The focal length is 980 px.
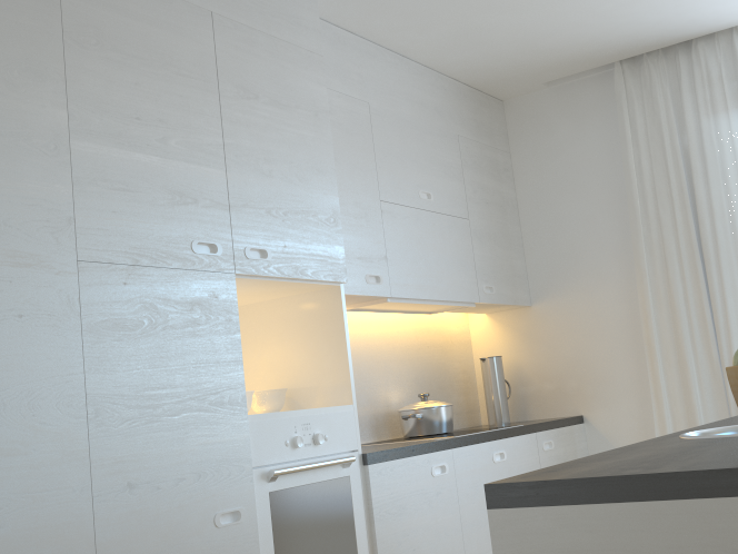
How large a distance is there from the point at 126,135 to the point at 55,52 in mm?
292

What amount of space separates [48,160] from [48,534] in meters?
0.91

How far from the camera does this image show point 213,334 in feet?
9.49

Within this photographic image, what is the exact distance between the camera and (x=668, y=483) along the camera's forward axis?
4.71 ft

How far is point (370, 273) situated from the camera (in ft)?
13.2

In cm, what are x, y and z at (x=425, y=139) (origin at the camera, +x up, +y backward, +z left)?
(65, -460, -26)

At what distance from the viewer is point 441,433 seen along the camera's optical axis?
178 inches

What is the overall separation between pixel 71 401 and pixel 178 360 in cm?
38

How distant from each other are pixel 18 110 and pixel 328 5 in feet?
5.78

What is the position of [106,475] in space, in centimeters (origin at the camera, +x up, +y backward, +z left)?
(-50, -248, 66)

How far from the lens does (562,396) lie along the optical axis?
5157 mm

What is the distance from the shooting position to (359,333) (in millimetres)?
4574

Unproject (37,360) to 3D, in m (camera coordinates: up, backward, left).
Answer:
(-0.20, -2.37, 0.79)

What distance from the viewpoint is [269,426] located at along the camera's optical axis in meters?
3.06

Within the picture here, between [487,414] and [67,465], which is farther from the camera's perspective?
[487,414]

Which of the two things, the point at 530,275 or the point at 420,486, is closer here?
the point at 420,486

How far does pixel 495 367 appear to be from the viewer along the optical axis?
5.15 m

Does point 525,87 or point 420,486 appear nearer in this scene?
point 420,486

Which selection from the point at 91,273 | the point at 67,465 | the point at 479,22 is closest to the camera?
the point at 67,465

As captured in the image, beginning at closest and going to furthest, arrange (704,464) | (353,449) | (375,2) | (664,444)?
1. (704,464)
2. (664,444)
3. (353,449)
4. (375,2)

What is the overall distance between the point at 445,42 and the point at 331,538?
2.33 meters

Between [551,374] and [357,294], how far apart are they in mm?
1695

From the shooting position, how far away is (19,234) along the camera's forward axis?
7.82ft
